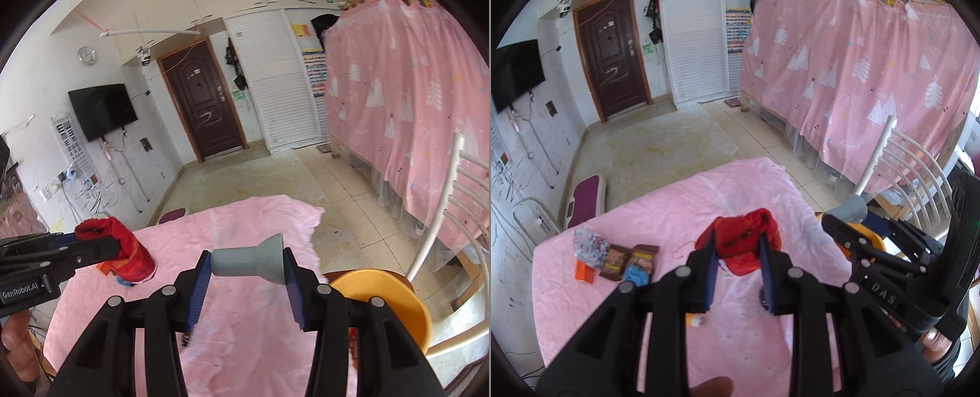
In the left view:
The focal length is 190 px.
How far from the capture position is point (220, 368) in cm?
12.5

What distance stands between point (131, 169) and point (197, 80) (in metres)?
1.754

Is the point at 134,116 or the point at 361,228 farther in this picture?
the point at 134,116

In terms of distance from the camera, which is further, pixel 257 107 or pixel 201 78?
pixel 201 78

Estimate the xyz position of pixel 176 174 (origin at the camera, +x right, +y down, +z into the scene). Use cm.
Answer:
(-107.9, -54.4, 277.7)

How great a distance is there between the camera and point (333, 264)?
3.171 feet

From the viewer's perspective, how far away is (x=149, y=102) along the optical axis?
7.278 feet

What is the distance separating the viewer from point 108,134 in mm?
1373

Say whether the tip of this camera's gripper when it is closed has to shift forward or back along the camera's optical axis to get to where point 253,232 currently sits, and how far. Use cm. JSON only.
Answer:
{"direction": "forward", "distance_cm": 13.7}

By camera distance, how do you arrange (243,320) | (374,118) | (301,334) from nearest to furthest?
1. (301,334)
2. (243,320)
3. (374,118)

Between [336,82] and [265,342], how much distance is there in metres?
1.888

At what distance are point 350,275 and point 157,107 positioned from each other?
10.527 feet

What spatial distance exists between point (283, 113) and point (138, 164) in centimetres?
187.4

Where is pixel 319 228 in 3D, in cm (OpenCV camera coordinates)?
(50.5, 14.1, 120.7)

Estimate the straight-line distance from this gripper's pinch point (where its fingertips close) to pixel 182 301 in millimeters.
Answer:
64

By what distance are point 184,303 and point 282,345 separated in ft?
0.394

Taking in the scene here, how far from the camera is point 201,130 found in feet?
9.214

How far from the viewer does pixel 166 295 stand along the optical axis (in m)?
0.071

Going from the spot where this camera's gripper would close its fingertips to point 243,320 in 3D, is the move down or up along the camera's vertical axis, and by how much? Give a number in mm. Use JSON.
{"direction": "down", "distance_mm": 79}

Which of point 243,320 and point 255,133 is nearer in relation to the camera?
point 243,320

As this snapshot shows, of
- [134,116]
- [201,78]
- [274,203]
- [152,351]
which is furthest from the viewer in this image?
[201,78]

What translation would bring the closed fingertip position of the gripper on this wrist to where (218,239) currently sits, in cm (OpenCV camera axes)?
(-4.1, 1.0, 14.9)

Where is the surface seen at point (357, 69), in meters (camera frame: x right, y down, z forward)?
(0.865, -1.076, 0.956)

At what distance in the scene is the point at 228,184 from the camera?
2.118 meters

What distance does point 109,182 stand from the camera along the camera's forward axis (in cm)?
134.0

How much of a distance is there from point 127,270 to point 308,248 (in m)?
0.211

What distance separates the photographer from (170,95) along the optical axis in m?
2.379
